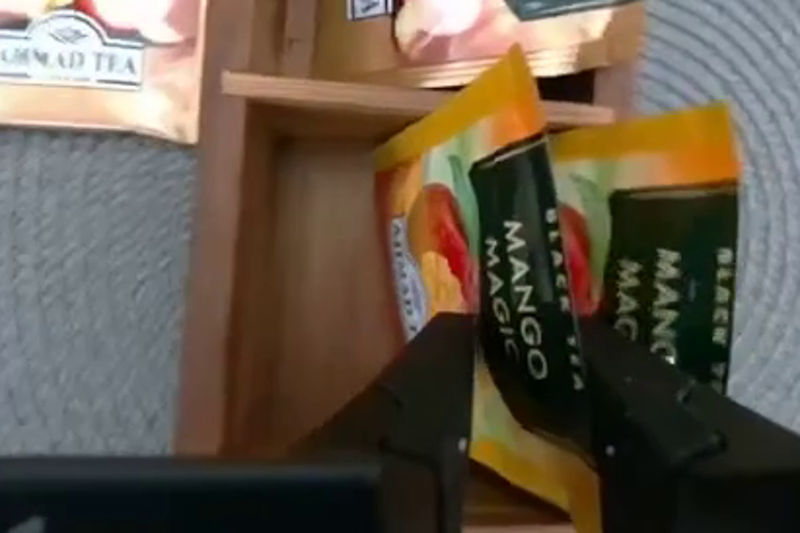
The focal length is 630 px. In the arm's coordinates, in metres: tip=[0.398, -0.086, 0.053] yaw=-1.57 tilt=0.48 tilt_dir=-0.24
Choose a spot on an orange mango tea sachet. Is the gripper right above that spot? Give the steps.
Orange mango tea sachet: pixel (487, 286)
Where the gripper would land: (512, 327)
Offset right in the picture ≈ -0.007 m
Offset up in the picture ≈ 0.007 m
Picture right, in the arm's axes = (cos(yaw), sin(yaw)) = (cos(-1.57), sin(-1.57)) = (0.001, -1.000)
Picture up, in the arm's axes = (-sin(yaw), cos(yaw)) = (1.000, 0.001)
Move = offset right × picture right + offset up × picture up = -0.007 × (0.001, -1.000) + 0.007 × (1.000, 0.001) = (0.007, 0.007) m
New position = tip + move = (0.398, -0.086) + (0.007, 0.007) = (0.405, -0.079) m
Length of the move = √(0.007² + 0.007²) = 0.010 m
Lined up (within 0.02 m)? 0.010 < 0.02, so yes
